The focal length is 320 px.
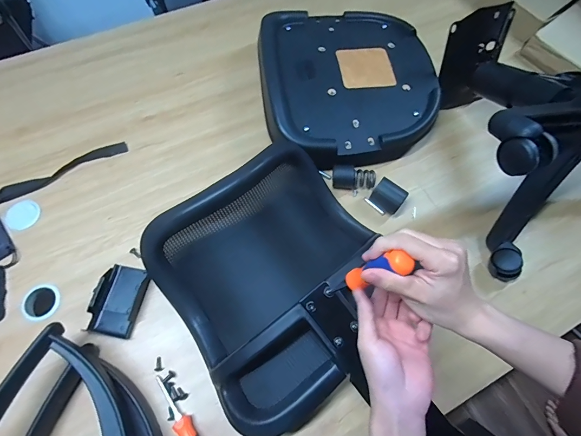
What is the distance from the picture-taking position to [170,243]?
56.7cm

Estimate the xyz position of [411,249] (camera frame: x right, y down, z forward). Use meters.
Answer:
(0.119, 0.031, 0.316)

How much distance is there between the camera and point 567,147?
49.8cm

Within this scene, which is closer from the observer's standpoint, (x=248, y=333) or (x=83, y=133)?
(x=248, y=333)

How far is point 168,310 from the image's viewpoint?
595 mm

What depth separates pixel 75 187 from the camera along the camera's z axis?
0.708 meters

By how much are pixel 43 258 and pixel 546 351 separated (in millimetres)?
816

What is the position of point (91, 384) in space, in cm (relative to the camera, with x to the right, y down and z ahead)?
(-30.3, 25.4, 48.2)

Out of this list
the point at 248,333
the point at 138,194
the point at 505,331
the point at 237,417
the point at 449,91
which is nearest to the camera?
the point at 505,331

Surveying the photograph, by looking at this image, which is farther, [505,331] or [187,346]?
[187,346]

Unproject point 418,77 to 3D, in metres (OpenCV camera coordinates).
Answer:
(0.302, -0.333, 0.767)

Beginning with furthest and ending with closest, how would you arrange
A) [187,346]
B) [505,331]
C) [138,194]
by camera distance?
1. [138,194]
2. [187,346]
3. [505,331]

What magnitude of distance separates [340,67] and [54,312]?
804mm

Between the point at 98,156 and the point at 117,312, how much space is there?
36.7cm

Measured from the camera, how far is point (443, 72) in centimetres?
77.3

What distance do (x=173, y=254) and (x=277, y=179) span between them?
27.5cm

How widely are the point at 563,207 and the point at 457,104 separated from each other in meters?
0.333

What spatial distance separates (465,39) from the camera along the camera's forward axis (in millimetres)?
702

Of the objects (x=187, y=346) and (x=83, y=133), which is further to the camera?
(x=83, y=133)

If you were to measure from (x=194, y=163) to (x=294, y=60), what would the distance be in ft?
1.127

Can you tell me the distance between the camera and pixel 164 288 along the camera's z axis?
56.2 cm

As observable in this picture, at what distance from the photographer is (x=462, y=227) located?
0.682 meters

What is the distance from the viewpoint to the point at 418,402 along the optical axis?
326 mm
